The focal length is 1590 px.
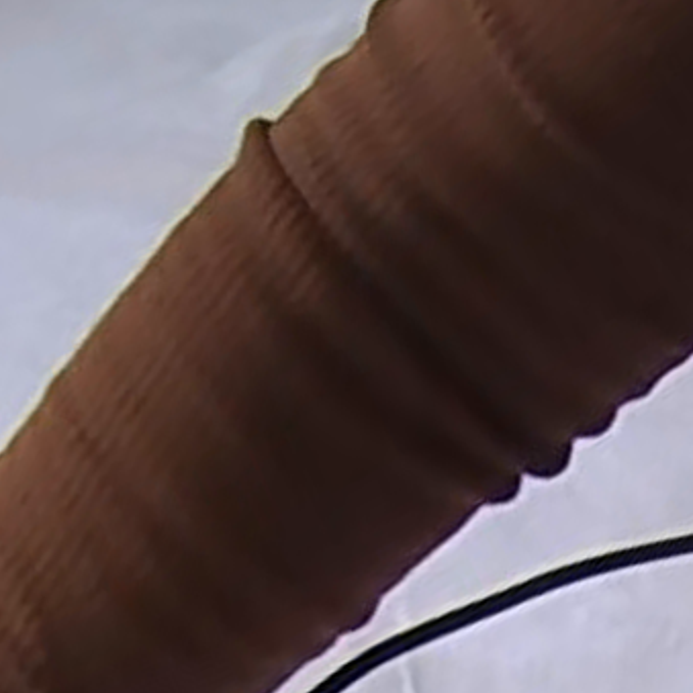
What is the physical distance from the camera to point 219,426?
29.8 centimetres

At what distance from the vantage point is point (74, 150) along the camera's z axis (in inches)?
31.73

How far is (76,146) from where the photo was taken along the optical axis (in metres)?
0.809

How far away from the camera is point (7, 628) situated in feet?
0.993

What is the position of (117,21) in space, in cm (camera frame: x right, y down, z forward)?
(-13.7, -19.4, 93.6)

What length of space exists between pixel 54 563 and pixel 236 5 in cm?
72.2

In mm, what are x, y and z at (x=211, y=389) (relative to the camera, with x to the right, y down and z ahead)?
(-25, 8, 297)

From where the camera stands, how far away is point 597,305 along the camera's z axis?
29.5 centimetres

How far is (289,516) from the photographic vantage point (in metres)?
0.304

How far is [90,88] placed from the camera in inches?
33.94

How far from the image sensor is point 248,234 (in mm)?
301

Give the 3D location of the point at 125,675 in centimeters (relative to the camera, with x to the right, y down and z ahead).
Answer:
(-4.1, 6.1, 30.5)

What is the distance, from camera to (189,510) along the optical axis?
0.985ft
